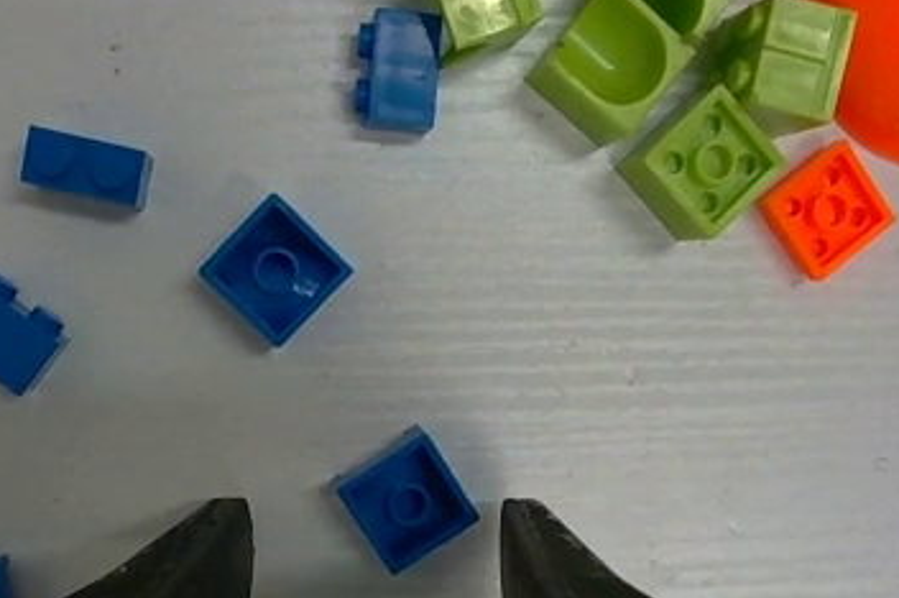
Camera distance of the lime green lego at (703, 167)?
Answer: 14.6 cm
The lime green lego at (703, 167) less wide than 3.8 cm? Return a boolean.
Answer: True
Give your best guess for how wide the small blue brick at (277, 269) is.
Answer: 1.5 cm
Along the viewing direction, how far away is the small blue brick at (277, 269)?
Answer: 14.2 cm
